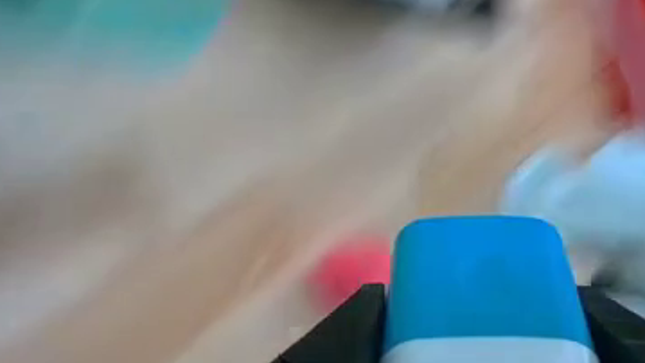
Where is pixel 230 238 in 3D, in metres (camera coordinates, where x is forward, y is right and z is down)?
(0.252, -0.037, 0.024)

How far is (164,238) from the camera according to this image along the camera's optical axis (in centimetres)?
23.3

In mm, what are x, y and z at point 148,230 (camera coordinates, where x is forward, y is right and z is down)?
(228, -63, 19)

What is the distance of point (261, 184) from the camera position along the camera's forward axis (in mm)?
259

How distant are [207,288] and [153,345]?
2.9 cm

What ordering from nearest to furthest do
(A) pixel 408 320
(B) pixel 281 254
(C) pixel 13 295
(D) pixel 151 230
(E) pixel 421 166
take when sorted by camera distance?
(A) pixel 408 320
(C) pixel 13 295
(D) pixel 151 230
(B) pixel 281 254
(E) pixel 421 166

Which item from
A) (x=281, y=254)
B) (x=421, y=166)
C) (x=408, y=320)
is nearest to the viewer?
(x=408, y=320)

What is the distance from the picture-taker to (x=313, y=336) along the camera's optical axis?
0.082 m

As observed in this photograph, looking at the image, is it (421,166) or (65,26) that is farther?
(421,166)

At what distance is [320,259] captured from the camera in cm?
28.5

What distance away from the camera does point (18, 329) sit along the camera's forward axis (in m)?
0.204

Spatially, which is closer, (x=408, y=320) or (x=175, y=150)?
(x=408, y=320)

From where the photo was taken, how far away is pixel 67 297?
21.2 centimetres

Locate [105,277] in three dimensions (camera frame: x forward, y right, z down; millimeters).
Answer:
(220, -76, 34)

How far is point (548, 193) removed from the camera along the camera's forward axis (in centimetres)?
39.5

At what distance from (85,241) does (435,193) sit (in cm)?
19.3

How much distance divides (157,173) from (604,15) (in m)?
0.398

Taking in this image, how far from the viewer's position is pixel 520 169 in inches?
15.65

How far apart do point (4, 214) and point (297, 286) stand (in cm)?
12.4

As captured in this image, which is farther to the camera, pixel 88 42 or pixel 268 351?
pixel 268 351

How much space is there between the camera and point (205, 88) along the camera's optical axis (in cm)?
23.7

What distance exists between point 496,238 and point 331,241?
0.196 meters

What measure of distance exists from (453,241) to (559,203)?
330 millimetres
